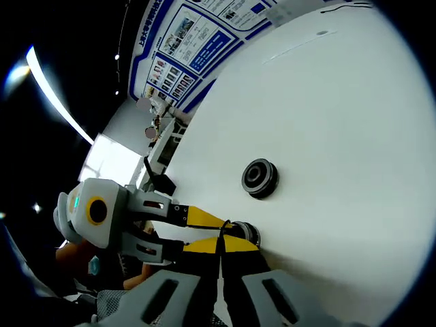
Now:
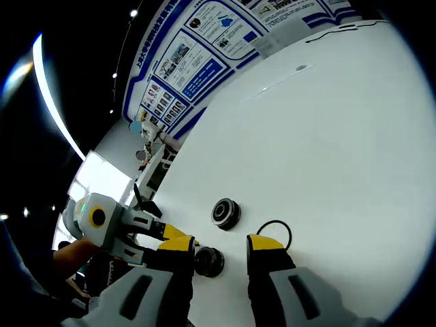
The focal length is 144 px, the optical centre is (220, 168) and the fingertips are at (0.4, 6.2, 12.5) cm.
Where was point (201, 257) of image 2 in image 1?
[234, 233]
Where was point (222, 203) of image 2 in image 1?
[256, 164]
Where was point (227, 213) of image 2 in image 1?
[265, 177]
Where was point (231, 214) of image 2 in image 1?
[269, 179]
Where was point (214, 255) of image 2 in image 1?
[249, 231]
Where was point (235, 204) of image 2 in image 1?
[273, 166]
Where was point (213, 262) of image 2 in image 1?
[248, 240]
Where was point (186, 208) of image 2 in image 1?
[206, 177]
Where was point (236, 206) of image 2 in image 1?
[274, 168]
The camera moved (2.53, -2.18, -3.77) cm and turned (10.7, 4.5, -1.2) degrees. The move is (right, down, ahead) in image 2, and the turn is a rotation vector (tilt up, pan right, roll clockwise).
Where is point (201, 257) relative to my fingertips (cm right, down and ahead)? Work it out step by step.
In image 1: (234, 233)
Lens distortion: too large to triangulate
Depth ~ 16.0 cm
Right of the camera ~ -2.5 cm
Down from the camera ~ 11.6 cm
Offset = (right, down, depth) - fingertips = (-2.5, 11.6, 16.0) - (0.4, 6.2, 12.5) = (-2.9, 5.4, 3.5) cm
If I closed now, would that point be between the fingertips? no
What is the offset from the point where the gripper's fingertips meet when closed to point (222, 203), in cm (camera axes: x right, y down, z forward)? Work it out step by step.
In image 1: (256, 164)
Lens distortion: small
With the camera's turn undone = (256, 164) rotated by (-10.7, -4.5, 1.2) degrees = (244, 192)
Disparity in x = 244 - 222 = 22 px
Pixels from centre = 244 - 220 = 24 px
Depth = (focal length * move right - pixels from centre * move ahead) / disparity = (144 * 2.53 - 24 * (-3.77)) / 22 = (364.32 - (-90.48)) / 22 = 454.8 / 22 = 20.7 cm
Right of the camera = (x - centre x) * depth / focal length = (222 - 220) * 20.7 / 144 = 0.3 cm
Down from the camera = (y - centre y) * depth / focal length = (203 - 168) * 20.7 / 144 = 5.0 cm
Offset = (right, down, depth) - fingertips = (0.3, 5.0, 20.7) - (0.4, 6.2, 12.5) = (-0.1, -1.2, 8.2) cm
If I closed now, would that point be between the fingertips? no
